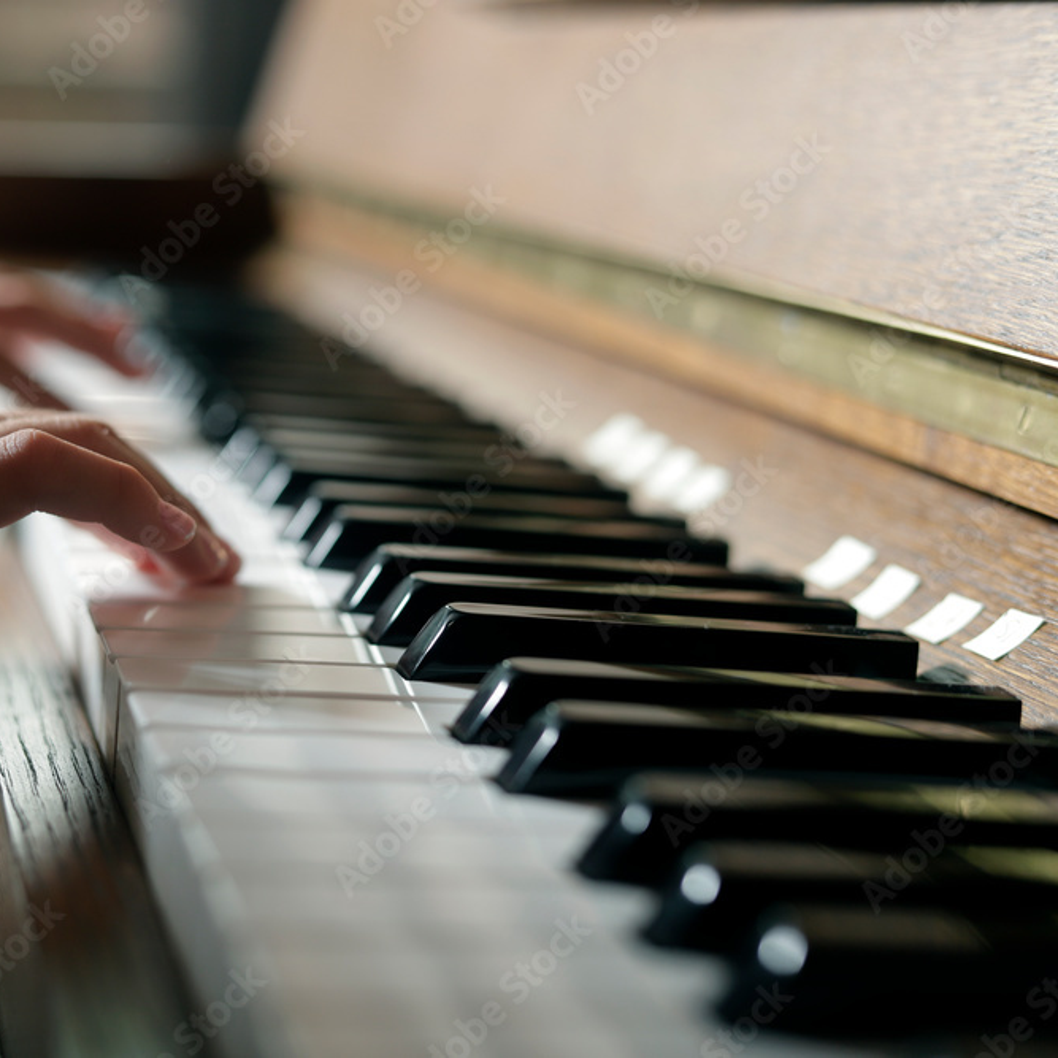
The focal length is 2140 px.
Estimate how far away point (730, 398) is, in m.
0.46
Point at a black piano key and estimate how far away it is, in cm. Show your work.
Pixel: (714, 692)
Opposite edges: (476, 692), (1019, 701)
Apparent size = √((1019 − 476)² + (701 − 692)²) = 543 px
Real size ≈ 8.5 cm
Depth = focal length × real size ÷ apparent size = 2140 × 8.5 ÷ 543 = 33.5 cm
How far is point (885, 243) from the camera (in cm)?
40.4
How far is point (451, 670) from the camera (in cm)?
35.2
